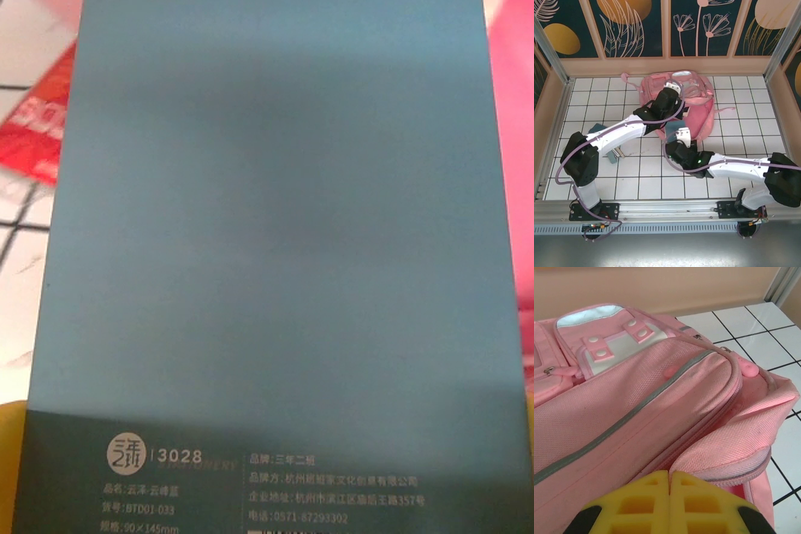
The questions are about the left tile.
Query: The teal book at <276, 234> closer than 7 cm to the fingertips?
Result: Yes
